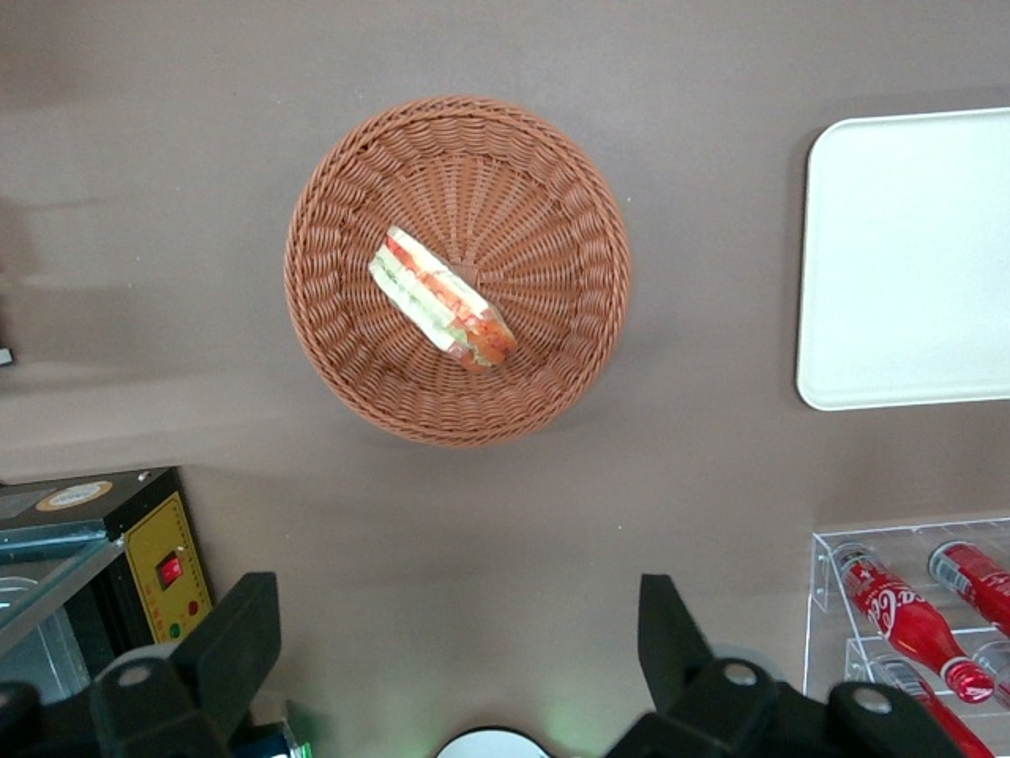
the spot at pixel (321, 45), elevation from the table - 0.0 inches.
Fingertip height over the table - 17.1 inches.
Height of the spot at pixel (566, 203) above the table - 0.7 inches.
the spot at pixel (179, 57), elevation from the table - 0.0 inches.
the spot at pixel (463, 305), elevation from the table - 4.8 inches.
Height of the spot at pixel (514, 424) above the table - 2.1 inches.
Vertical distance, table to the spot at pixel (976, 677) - 6.9 inches.
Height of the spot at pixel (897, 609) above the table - 4.2 inches.
